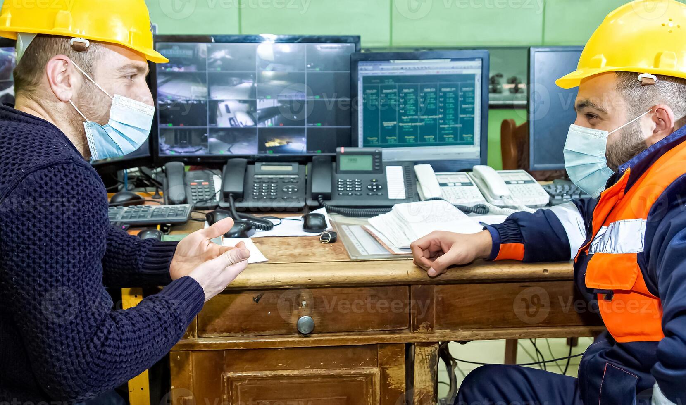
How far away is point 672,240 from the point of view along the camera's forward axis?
0.73 meters

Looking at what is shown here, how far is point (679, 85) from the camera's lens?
943 millimetres

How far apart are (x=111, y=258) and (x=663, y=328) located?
919 mm

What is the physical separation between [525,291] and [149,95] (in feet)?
2.72

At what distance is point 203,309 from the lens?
3.45 feet

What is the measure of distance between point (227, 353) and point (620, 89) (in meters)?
0.90

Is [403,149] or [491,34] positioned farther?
[491,34]

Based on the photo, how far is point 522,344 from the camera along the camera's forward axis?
252cm

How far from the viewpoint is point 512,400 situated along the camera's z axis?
108 centimetres

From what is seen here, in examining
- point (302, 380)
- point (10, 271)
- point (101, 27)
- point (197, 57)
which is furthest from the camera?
point (197, 57)

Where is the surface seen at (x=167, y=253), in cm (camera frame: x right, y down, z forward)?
(-34, 10, 105)

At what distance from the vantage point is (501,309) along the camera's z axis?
3.60ft

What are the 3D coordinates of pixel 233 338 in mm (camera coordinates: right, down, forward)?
(-214, 266, 1067)

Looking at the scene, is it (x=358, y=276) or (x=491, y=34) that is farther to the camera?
(x=491, y=34)

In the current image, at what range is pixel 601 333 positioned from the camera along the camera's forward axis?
1.07 metres

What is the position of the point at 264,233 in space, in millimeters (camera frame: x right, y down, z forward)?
(-188, 74, 1309)

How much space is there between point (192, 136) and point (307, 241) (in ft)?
2.14

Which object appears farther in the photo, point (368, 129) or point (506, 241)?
point (368, 129)

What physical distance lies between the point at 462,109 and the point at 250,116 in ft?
2.16

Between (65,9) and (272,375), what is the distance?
755 millimetres

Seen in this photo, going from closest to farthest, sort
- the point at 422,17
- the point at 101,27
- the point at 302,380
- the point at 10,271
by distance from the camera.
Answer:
the point at 10,271
the point at 101,27
the point at 302,380
the point at 422,17

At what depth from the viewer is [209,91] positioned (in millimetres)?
1665

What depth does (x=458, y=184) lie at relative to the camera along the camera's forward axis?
62.6 inches
